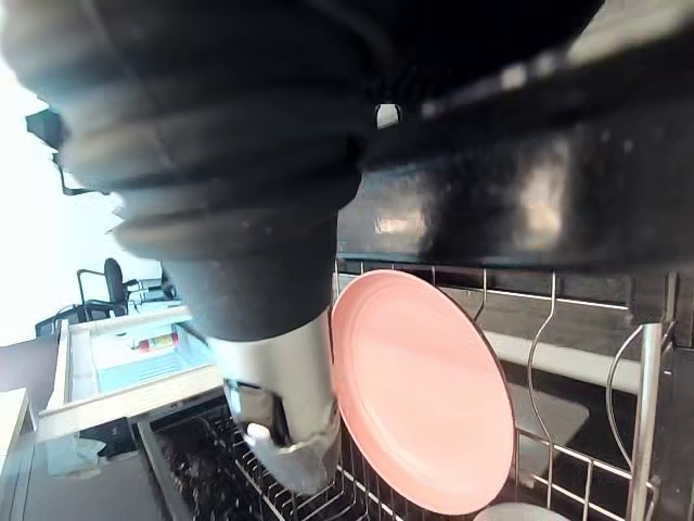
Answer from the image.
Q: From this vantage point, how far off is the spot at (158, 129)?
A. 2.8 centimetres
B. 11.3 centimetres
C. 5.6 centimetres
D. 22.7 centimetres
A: B
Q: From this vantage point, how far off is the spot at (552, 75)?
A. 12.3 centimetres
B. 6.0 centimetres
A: A
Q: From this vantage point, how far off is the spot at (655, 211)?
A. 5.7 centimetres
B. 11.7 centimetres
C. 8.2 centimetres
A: B
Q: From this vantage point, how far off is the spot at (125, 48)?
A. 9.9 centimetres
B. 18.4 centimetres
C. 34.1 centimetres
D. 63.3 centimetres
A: A
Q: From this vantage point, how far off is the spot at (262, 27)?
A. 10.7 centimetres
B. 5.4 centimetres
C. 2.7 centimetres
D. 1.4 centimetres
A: A
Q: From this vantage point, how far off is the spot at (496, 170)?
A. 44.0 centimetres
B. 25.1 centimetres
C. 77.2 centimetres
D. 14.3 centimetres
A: D
